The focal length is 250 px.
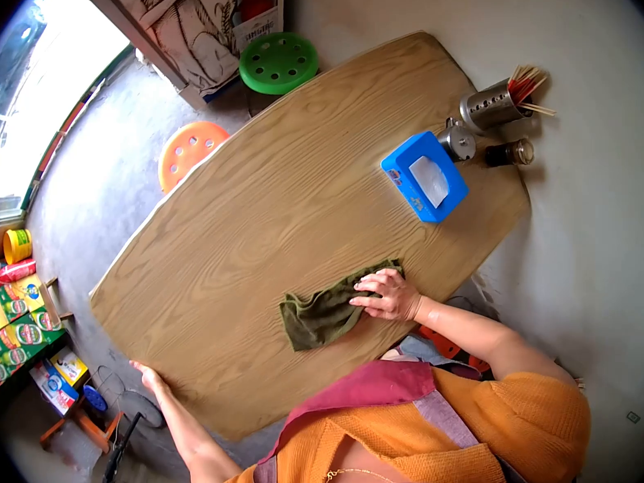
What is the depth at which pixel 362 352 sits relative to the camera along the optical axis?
549 mm

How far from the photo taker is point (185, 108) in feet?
3.313

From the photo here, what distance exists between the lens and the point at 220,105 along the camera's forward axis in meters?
1.029

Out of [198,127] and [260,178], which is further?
[198,127]

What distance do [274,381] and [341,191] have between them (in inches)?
18.26

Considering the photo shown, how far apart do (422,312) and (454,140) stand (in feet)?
1.217

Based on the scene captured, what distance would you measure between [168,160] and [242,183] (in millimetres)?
461

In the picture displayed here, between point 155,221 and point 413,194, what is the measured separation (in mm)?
535

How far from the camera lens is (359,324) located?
0.530 m

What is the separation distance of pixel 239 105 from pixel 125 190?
761mm

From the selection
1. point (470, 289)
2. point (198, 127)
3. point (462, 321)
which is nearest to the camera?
point (462, 321)

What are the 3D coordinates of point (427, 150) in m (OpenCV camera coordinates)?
(0.199, -0.173, 0.425)

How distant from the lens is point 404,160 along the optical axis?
0.419m

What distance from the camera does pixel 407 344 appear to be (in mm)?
545

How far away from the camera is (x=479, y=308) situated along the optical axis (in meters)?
1.366

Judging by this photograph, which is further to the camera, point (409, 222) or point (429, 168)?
point (409, 222)

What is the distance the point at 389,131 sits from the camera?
482mm

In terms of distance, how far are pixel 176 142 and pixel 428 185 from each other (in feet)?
2.511

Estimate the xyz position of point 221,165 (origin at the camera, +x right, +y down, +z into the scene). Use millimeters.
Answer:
(-199, -148, 451)

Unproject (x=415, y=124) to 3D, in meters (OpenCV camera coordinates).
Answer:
(0.205, -0.261, 0.486)

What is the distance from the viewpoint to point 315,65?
70.6 centimetres

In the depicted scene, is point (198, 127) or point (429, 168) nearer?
point (429, 168)

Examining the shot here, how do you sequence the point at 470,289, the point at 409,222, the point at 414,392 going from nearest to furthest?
the point at 414,392 → the point at 409,222 → the point at 470,289
